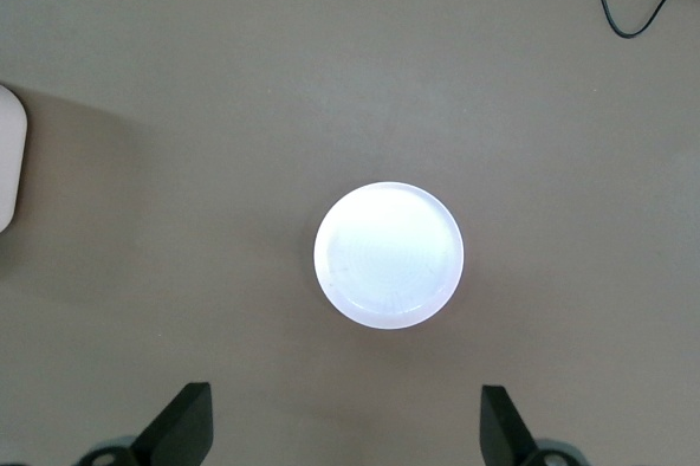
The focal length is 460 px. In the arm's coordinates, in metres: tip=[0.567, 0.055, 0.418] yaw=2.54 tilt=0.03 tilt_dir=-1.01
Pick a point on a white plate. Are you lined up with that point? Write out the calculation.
White plate: pixel (387, 257)
Spot straight below the gripper: (377, 243)
Offset right in the image ≈ 0.012 m
Offset up in the image ≈ -0.017 m
Image right, in the arm's axes = (cos(yaw), sin(yaw)) = (cos(2.54), sin(2.54)) = (-0.824, 0.566)
Image up, in the arm's axes = (-sin(yaw), cos(yaw)) = (-0.566, -0.824)
Move = offset right × image right + offset up × image up = 0.012 × (-0.824, 0.566) + (-0.017) × (-0.566, -0.824) = (0.000, 0.021) m
Target = tip + move = (0.567, 0.055) + (0.000, 0.021) = (0.567, 0.076) m
Length of the move = √(0.000² + 0.021²) = 0.021 m
Lined up (within 0.02 m)? 0.021 ≥ 0.02, so no
